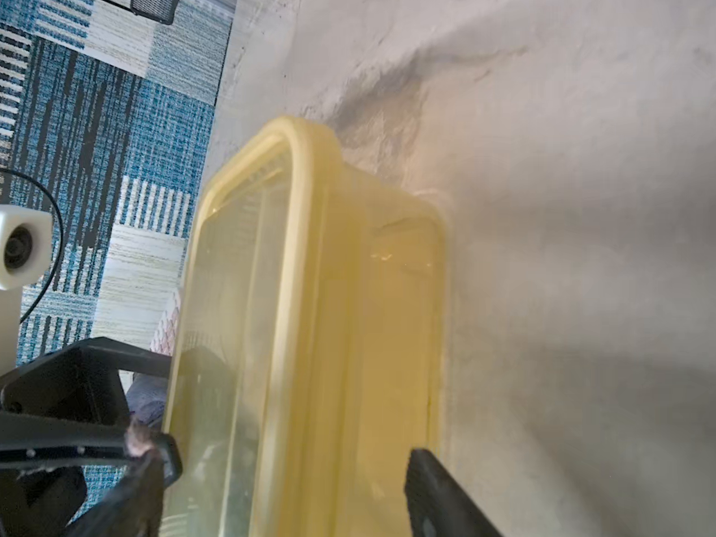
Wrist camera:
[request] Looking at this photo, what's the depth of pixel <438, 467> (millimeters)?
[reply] about 91 mm
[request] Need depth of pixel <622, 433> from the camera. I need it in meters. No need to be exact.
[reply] about 0.11 m
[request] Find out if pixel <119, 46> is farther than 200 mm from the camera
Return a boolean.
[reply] true
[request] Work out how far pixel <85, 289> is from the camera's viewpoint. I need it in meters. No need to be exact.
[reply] about 0.51 m
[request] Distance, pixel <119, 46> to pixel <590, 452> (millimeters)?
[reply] about 661 mm
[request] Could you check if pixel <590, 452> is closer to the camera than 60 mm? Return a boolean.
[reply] false
